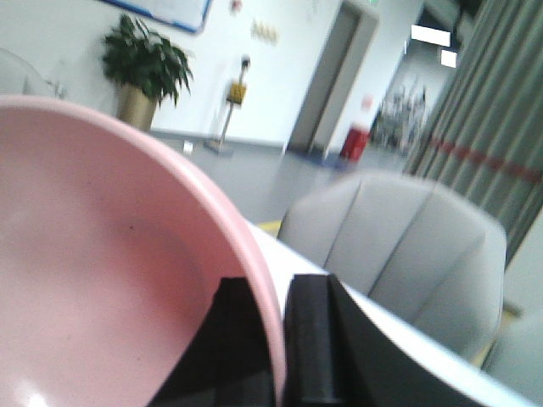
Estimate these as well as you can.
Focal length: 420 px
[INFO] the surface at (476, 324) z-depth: 76 cm
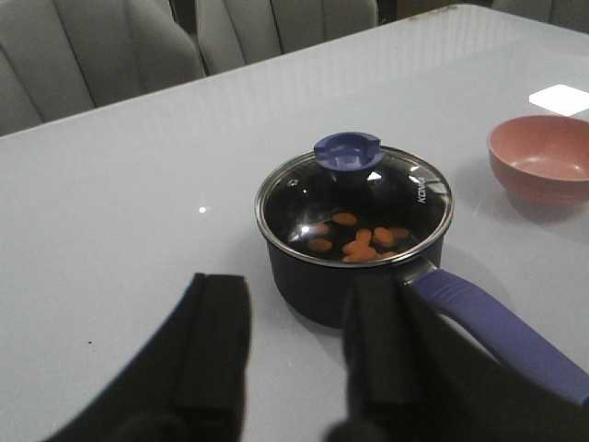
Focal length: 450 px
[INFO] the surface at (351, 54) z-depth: 92 cm
